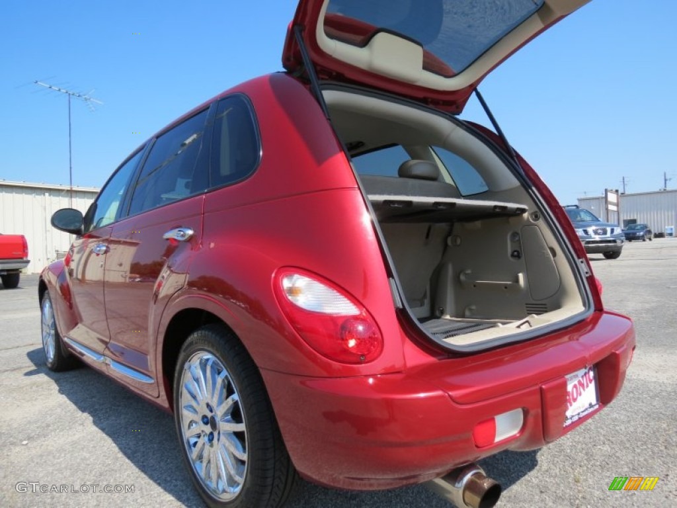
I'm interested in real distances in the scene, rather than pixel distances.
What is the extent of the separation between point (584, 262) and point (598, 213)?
2132 inches

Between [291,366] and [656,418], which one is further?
[656,418]

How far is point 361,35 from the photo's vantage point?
2111 mm

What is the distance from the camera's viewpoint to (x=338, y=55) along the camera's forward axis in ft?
6.82

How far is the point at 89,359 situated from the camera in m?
3.05

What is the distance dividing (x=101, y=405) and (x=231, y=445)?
1.93 m

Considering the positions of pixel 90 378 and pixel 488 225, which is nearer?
pixel 488 225

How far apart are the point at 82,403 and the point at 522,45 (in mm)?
3536

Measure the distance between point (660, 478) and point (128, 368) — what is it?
2.61 meters

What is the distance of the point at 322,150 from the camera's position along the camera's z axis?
5.52 feet

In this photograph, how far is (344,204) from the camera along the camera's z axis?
1562mm

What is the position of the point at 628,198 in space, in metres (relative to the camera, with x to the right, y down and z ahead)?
(33.18, -6.39, 53.84)

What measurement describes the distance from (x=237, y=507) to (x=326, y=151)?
4.32ft

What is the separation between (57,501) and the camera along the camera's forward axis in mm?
2041

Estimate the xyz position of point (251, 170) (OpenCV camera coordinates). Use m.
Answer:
(-0.34, -0.33, 1.86)

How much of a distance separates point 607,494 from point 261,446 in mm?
1473

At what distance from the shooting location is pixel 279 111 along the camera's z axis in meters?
1.86

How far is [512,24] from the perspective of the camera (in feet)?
7.40

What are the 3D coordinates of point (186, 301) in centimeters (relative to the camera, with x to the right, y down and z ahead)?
(-61, 19, 189)

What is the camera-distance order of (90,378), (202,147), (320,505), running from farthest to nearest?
(90,378) > (202,147) > (320,505)

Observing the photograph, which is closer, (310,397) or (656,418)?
(310,397)

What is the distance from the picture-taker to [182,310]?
1.95m

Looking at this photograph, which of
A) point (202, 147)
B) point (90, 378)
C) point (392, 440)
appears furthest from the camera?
point (90, 378)
